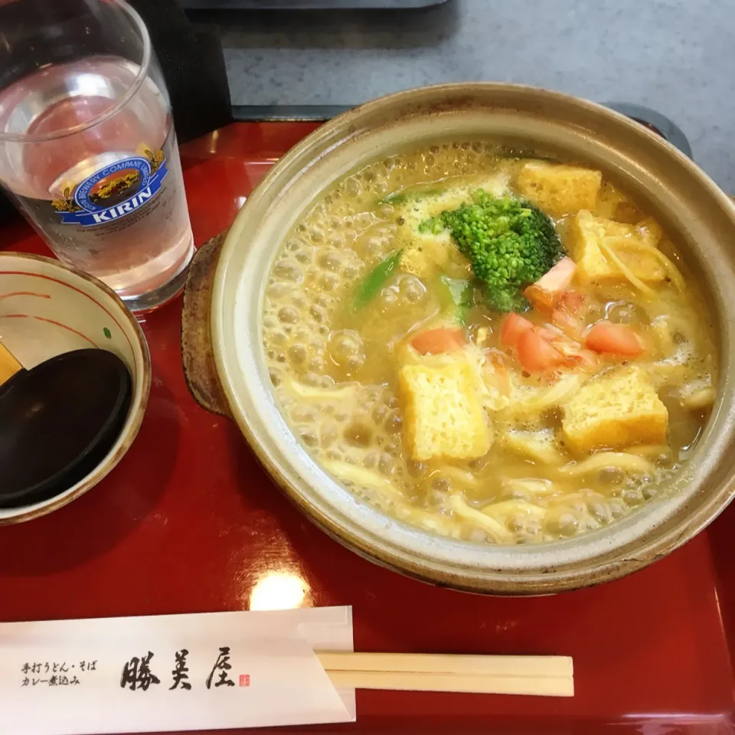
I need the width of the broccoli floret @ (504, 246). No need to be exact.
39 millimetres wide.
Please report the distance between the lens and the tomato slice @ (614, 339). No need to be exact.
Estimated at 383 millimetres.
Tell me how far it is between the fried tofu cube @ (615, 413) and the broccoli floret @ (504, 246). No need to be exact.
About 75 millimetres apart.
85 millimetres wide hole, the curry udon soup @ (489, 344) pass or not
(Y/N)
N
